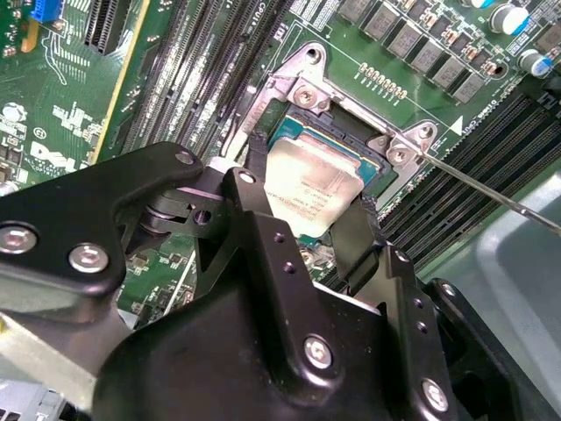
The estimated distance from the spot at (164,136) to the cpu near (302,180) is 6 cm.
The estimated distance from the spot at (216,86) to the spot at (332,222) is 8 cm.
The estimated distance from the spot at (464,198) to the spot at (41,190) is 16 cm.
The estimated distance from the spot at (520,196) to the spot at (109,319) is 18 cm.
